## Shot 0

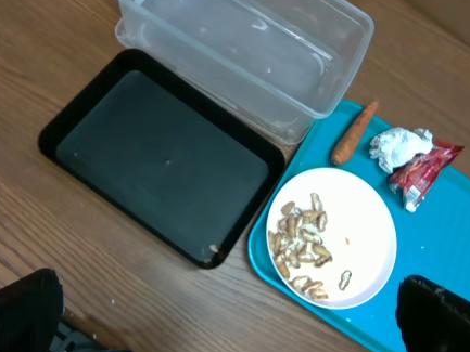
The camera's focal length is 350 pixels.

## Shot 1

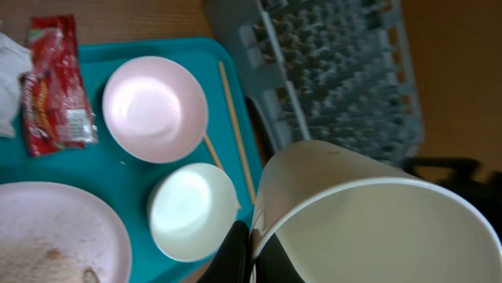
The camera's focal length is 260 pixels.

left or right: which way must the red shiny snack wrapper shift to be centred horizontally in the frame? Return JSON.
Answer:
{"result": "right"}
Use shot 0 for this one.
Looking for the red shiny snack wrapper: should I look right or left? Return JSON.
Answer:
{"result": "right"}
